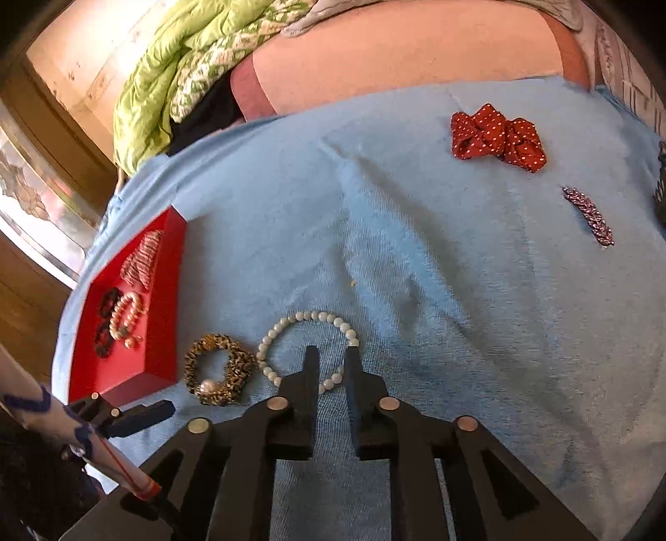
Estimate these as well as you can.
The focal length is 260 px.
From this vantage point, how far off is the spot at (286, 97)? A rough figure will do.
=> about 0.41 metres
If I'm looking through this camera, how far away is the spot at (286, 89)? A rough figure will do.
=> about 0.40 metres
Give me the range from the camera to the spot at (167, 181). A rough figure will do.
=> about 0.44 metres
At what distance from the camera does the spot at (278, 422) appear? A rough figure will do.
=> about 0.07 metres
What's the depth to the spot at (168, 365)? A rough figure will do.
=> about 0.18 metres
